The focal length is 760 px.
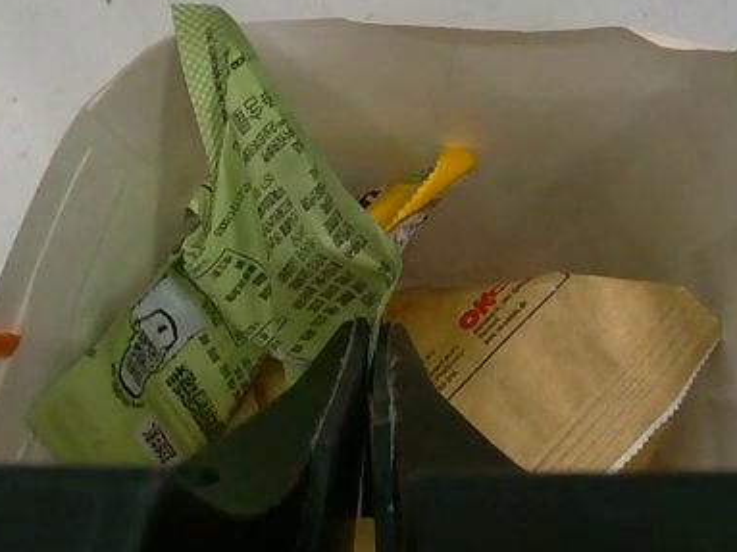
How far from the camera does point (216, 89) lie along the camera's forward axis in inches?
5.47

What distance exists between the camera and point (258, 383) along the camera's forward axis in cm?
17.6

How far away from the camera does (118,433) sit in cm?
17.4

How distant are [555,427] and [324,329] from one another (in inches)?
2.28

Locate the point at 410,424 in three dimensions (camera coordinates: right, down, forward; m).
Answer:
(0.005, 0.018, 0.094)

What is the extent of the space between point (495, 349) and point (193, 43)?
0.095 meters

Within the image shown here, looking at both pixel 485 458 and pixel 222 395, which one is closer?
pixel 485 458

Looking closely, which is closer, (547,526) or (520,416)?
(547,526)

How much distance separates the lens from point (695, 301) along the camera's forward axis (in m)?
0.175

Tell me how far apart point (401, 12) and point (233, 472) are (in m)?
0.403

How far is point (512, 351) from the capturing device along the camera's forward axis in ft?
0.576

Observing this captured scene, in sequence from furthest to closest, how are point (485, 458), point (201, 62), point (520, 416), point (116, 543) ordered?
point (520, 416) → point (201, 62) → point (485, 458) → point (116, 543)

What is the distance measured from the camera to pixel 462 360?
0.180 meters

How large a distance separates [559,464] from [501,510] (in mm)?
142

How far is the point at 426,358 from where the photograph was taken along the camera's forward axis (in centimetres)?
18.5

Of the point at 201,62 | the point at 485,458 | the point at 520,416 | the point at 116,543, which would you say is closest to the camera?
the point at 116,543

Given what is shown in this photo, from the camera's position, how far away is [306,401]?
10.2 cm

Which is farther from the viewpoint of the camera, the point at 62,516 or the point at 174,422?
the point at 174,422

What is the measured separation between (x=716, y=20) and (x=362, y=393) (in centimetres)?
42.4

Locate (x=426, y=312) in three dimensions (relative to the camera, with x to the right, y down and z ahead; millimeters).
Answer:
(15, 9, 193)

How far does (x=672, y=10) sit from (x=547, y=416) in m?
0.362

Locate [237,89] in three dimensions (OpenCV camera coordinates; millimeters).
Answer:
(-24, -34, 138)

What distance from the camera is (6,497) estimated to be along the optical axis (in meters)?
0.034
